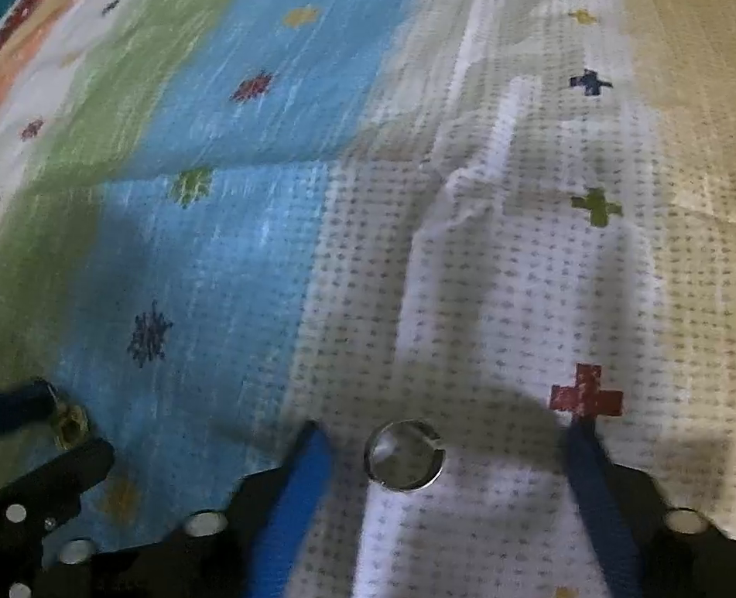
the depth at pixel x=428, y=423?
The depth of pixel x=428, y=423 is 11.6 cm.
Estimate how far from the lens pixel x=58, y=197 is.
The range from the camera to pixel x=58, y=197 is 20.1 cm.
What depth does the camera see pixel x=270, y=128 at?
The scene depth at pixel x=270, y=128 is 17.5 cm.
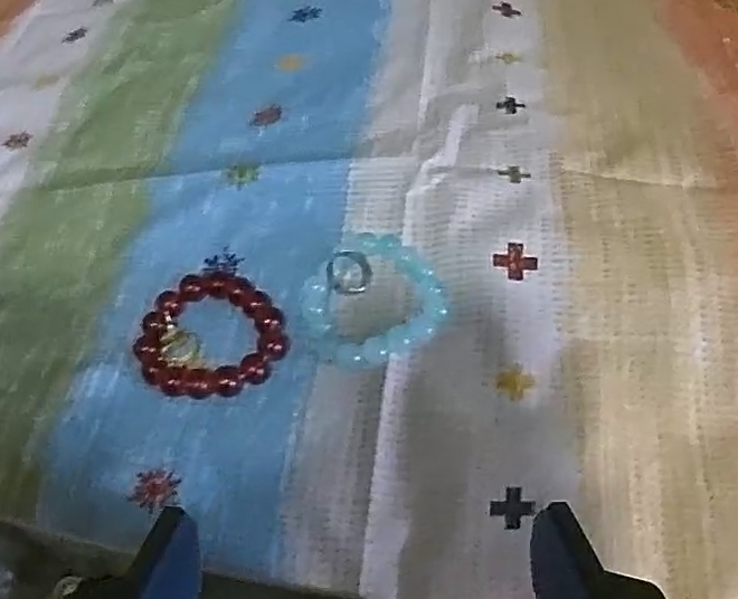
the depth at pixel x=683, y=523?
The depth of pixel x=683, y=523 is 22.7 cm.
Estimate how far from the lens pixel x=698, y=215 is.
The range from the camera to pixel x=698, y=215 is 31.3 cm.
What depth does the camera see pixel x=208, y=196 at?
The scene depth at pixel x=208, y=196 is 36.0 cm.
